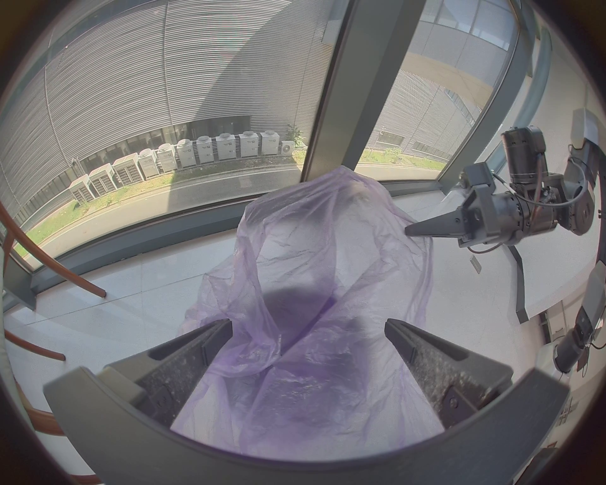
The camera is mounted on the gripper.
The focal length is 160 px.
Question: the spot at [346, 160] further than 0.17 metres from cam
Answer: Yes.

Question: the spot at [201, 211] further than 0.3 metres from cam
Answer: Yes.

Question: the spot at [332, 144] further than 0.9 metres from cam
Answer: No.

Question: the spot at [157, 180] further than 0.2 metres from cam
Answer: Yes.

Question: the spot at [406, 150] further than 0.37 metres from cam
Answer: Yes.

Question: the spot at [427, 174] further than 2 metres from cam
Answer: No.

